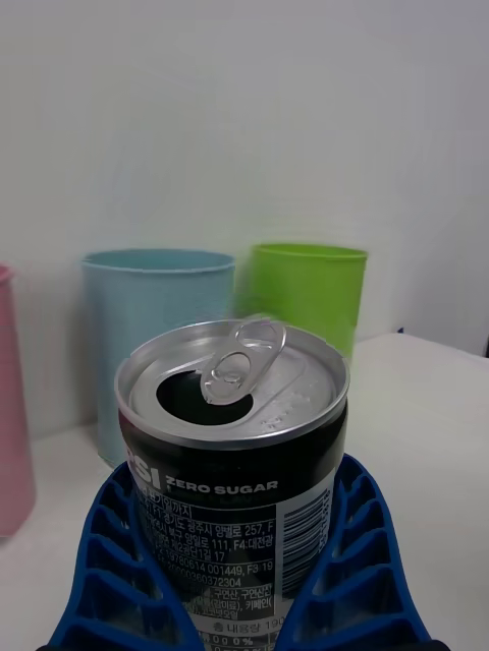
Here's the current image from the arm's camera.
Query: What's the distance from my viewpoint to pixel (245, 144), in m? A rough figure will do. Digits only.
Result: 0.56
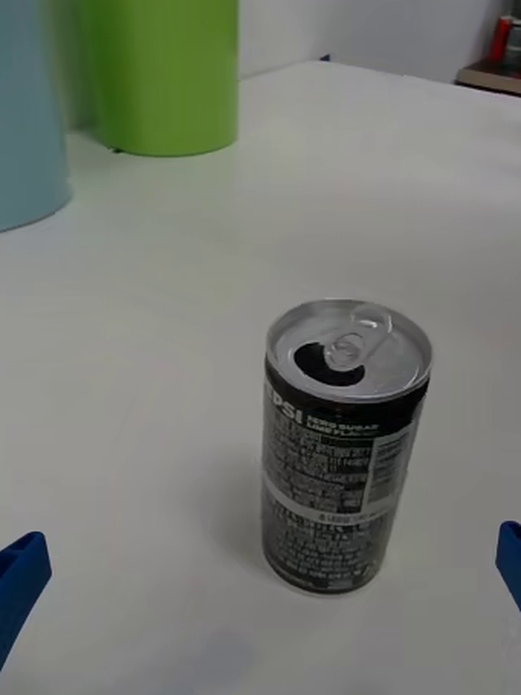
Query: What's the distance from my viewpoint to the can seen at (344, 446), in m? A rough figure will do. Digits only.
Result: 0.18
